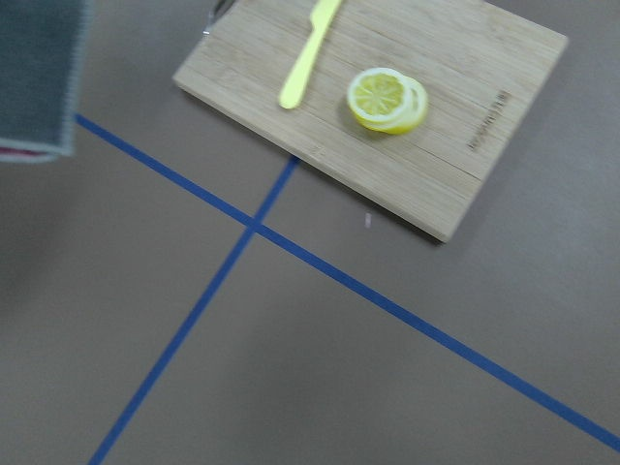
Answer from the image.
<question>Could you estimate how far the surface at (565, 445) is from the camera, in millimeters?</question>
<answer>359mm</answer>
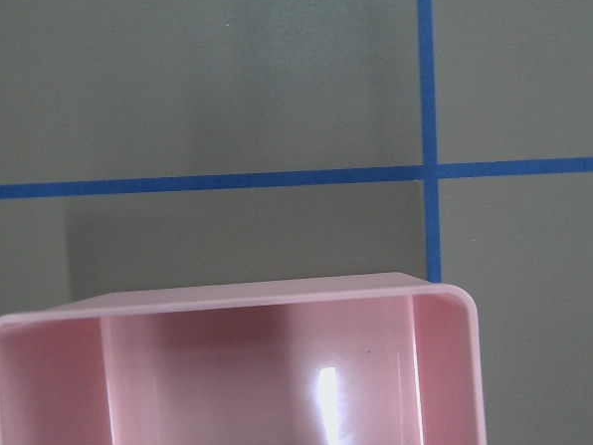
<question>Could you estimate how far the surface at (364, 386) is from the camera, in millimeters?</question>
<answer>328mm</answer>
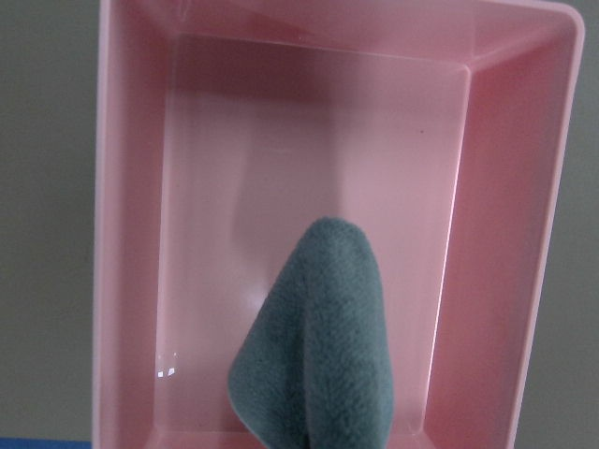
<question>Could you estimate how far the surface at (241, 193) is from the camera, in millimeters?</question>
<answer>324mm</answer>
